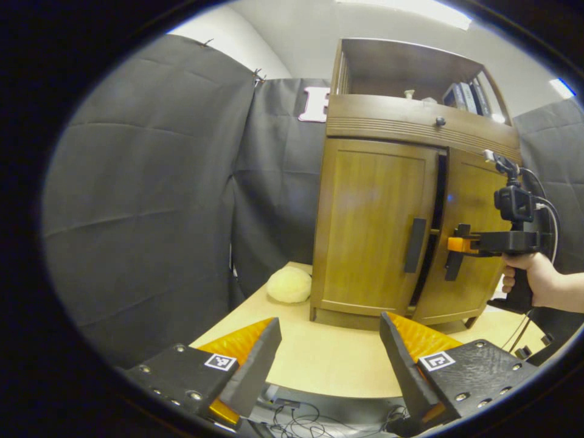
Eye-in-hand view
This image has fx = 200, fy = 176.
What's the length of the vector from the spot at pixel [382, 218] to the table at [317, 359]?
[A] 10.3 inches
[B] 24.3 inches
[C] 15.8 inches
[C] 15.8 inches
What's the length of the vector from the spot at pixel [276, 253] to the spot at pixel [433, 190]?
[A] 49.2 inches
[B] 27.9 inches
[B] 27.9 inches
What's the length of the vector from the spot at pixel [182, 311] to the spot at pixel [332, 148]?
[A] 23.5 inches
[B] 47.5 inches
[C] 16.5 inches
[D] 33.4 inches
[D] 33.4 inches
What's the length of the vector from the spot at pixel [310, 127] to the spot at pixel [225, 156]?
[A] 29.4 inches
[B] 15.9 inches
[B] 15.9 inches
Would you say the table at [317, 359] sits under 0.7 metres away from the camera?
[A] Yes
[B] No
[A] Yes
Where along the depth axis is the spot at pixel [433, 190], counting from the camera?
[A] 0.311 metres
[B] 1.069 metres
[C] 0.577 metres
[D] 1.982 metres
[A] 0.311 metres
